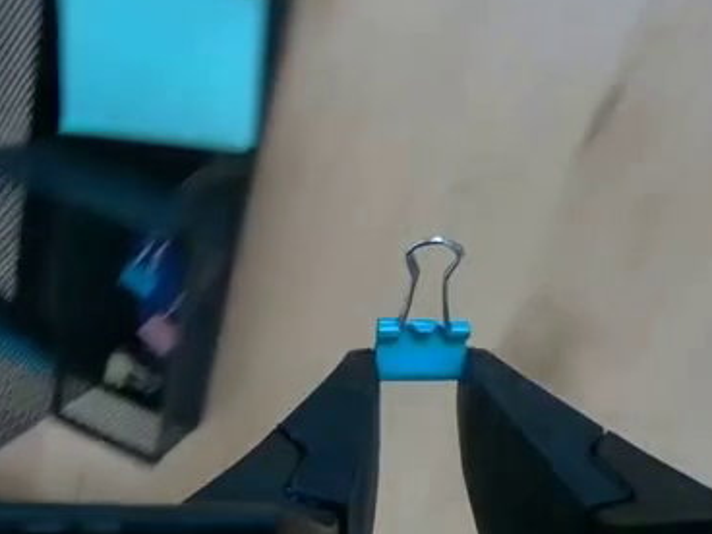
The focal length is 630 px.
The blue binder clip at [422, 345] has a depth from the camera of 0.102 m.
From where the picture was taken, the point at [598, 461] is about 0.066 m away.
The point at [356, 149] is at a depth of 0.232 m.
From the look of it, the point at [10, 198] is 0.224 m from the camera.
Comparing the point at [682, 200] and the point at [177, 149], the smaller distance from the camera belongs to the point at [682, 200].
As the crow flies, the point at [177, 149] to the blue binder clip at [422, 345] is 0.172 m.
Looking at the point at [39, 457] and the point at [387, 72], what sits nearer the lens is the point at [387, 72].
Measured point to point, the point at [39, 457] and the point at [598, 461] are 0.325 m apart.
